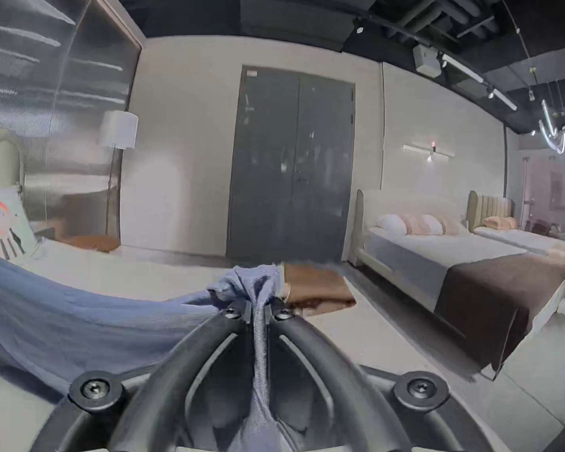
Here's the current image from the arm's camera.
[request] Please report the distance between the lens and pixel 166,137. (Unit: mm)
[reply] 2219
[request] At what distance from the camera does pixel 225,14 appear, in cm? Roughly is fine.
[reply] 198
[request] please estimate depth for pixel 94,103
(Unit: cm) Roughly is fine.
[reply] 144
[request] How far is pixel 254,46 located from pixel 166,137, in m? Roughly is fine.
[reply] 1.58
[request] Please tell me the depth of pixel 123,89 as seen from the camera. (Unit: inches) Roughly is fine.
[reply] 73
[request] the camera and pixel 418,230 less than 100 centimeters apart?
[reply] No.
